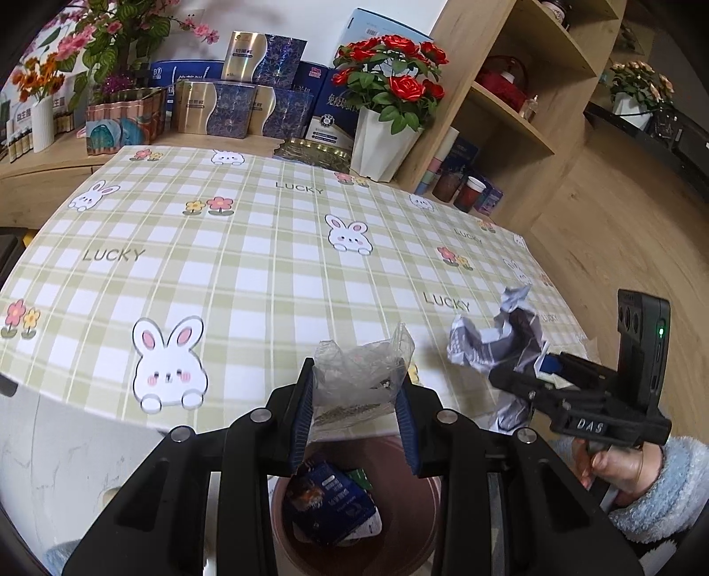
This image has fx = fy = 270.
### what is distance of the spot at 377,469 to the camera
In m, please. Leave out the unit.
0.438

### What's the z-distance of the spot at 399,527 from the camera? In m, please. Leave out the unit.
0.363

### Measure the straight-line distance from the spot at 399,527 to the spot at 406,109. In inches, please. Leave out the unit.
34.3

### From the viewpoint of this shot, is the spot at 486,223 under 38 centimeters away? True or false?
false

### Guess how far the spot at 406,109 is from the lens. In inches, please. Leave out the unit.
20.2

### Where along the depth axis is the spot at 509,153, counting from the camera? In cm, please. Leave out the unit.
80.2

